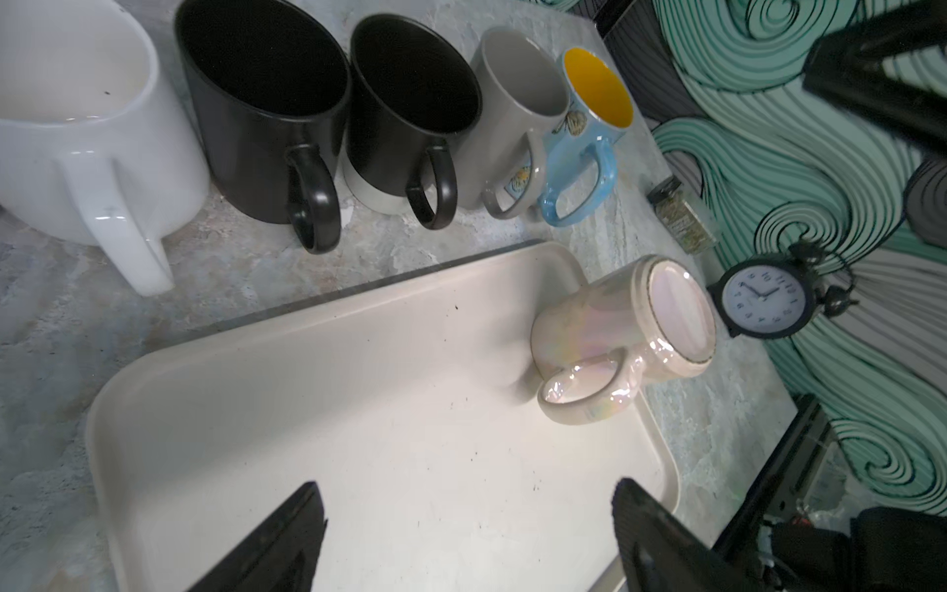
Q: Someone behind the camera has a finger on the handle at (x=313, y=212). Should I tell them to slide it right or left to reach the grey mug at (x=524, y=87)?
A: Right
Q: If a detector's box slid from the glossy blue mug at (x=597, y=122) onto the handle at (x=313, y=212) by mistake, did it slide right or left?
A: Left
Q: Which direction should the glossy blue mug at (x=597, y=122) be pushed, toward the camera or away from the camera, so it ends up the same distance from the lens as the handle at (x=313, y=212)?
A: Toward the camera
